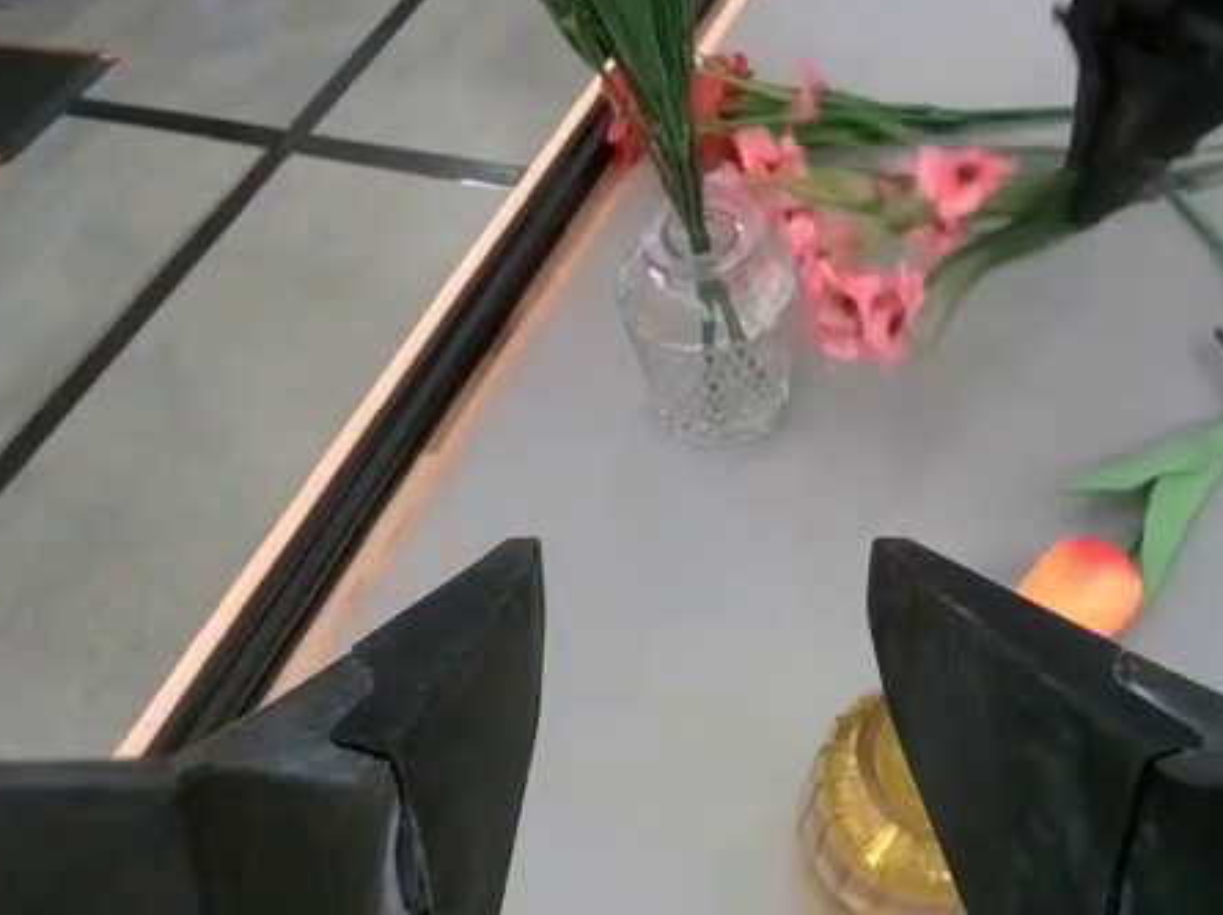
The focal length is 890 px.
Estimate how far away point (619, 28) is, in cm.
28.0
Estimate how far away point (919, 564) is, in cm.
9.5
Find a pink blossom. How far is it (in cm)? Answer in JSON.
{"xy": [960, 174], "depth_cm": 37.7}
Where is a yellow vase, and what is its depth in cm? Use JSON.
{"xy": [880, 872], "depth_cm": 22.0}
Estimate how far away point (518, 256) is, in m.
0.47
